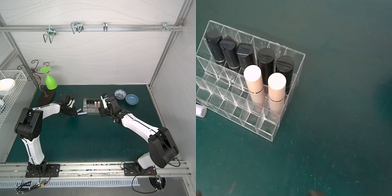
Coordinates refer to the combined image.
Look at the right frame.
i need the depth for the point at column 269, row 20 35.3 centimetres
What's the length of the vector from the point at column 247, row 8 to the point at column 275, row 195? 32.8 centimetres
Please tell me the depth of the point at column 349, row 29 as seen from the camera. 36.2 centimetres
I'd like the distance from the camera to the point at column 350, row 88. 31.1 centimetres
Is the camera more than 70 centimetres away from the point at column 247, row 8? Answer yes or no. no
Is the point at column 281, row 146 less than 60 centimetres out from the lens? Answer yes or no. yes
